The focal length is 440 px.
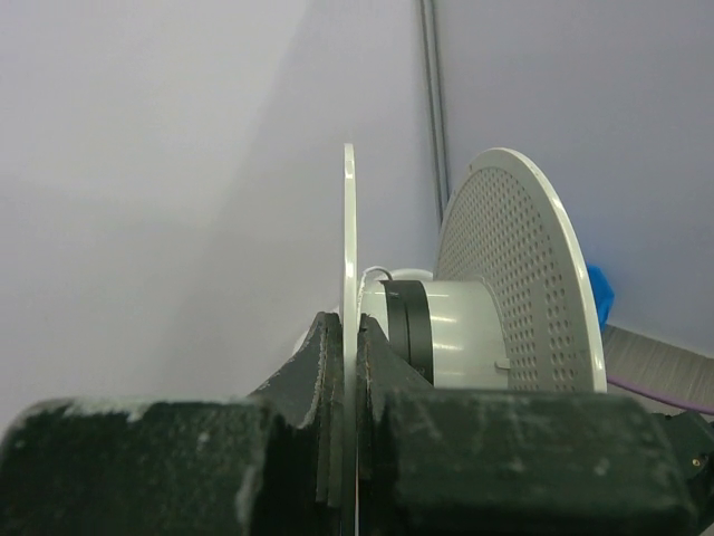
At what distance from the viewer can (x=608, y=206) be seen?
2.653 feet

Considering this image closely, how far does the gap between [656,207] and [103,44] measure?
2.842ft

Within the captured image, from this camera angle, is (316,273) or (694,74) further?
(316,273)

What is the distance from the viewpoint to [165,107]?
576 mm

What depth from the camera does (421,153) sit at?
0.985 metres

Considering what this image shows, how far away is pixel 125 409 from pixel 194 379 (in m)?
0.755

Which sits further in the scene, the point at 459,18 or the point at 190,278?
the point at 459,18

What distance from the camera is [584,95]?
747 millimetres

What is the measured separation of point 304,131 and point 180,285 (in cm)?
32.5

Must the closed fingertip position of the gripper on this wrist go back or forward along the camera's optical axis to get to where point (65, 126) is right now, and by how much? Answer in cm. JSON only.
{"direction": "forward", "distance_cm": 35.4}

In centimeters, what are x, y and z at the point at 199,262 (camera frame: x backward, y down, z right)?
(-67.3, -1.1, -24.5)

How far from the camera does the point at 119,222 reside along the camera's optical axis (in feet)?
1.888

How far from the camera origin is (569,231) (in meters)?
0.124

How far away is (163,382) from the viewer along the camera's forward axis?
68.5 centimetres

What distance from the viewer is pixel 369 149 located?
2.851ft

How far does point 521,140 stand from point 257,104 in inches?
20.39

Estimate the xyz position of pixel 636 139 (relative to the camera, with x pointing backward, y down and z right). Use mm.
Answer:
(-724, -219, 465)

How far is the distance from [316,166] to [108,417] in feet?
2.553

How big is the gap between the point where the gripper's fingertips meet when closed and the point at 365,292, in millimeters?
30

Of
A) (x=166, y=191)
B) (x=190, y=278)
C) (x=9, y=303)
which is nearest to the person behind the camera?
(x=9, y=303)

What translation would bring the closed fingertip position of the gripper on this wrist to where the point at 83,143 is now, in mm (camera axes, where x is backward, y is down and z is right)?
(-371, -170, -327)

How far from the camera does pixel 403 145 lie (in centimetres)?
93.7

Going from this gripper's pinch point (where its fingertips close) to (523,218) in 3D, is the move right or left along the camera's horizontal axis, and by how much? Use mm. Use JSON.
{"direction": "right", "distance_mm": 60}

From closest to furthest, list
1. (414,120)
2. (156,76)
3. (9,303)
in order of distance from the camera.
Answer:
1. (9,303)
2. (156,76)
3. (414,120)

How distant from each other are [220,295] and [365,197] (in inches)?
13.99

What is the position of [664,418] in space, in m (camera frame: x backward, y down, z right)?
(-0.347, 0.118, 0.245)

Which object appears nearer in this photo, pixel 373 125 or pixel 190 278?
pixel 190 278
